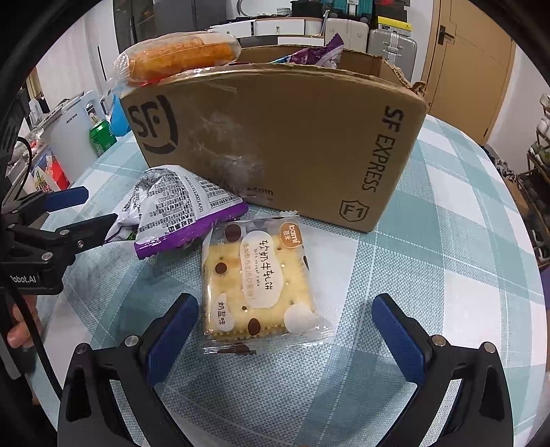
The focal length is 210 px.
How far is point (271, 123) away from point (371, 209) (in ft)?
0.254

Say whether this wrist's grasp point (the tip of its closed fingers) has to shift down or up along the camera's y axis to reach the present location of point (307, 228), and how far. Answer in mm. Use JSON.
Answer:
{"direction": "up", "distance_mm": 43}

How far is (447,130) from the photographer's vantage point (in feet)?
0.984

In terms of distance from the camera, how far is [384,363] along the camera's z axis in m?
0.094

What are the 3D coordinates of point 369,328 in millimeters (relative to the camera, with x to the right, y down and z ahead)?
(49, 53, 108)

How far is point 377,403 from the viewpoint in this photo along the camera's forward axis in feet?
0.264

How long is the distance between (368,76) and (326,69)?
0.061 feet

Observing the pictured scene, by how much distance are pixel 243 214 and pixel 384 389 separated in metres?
0.149

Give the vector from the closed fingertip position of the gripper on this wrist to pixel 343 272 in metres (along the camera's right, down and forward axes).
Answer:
(0.036, -0.014, 0.000)

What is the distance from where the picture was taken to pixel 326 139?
3.74 inches

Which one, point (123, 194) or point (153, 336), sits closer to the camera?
point (153, 336)

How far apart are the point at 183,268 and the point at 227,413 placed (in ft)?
0.318

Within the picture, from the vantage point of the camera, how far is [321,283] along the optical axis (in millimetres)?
125

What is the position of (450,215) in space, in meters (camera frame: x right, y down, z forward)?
(0.162, -0.021, 0.158)

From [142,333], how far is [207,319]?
56 millimetres

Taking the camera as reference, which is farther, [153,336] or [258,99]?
[258,99]

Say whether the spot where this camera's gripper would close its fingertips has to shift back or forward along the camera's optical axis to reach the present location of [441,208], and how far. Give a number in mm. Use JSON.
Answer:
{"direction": "forward", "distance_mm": 34}

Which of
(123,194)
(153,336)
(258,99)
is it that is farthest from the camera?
(123,194)

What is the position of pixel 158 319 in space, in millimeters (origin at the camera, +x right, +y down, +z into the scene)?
(-56, 37, 76)

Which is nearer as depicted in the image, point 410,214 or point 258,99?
point 258,99

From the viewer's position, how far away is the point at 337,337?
4.16 inches

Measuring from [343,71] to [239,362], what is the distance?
0.494 ft

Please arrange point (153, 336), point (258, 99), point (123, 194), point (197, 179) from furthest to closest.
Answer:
1. point (123, 194)
2. point (197, 179)
3. point (258, 99)
4. point (153, 336)

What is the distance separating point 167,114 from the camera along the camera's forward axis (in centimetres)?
10.6

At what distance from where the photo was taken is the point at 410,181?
0.606 ft

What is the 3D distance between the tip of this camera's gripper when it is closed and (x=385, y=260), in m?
0.071

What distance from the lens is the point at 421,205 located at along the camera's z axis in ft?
0.540
